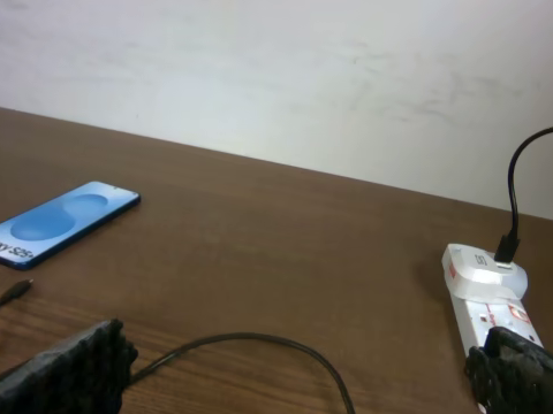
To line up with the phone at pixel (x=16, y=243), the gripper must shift left.
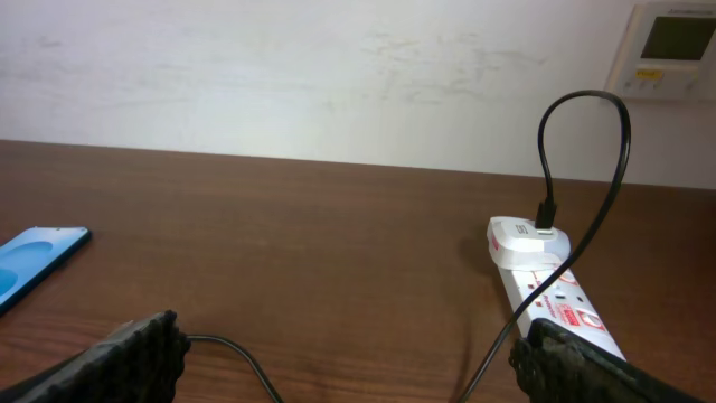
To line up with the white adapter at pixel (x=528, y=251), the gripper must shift right.
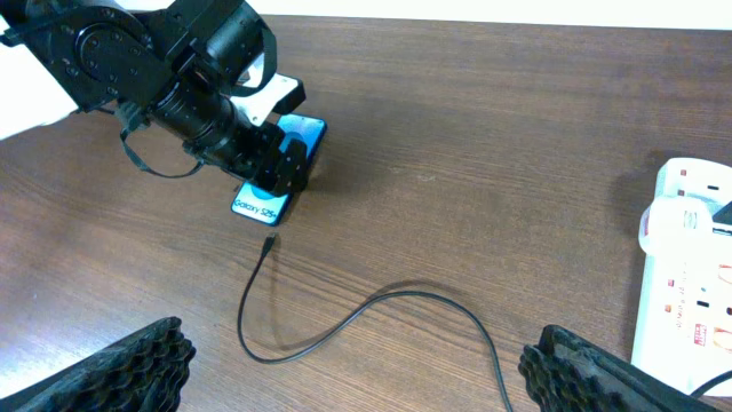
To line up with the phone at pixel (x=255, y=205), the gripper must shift left.
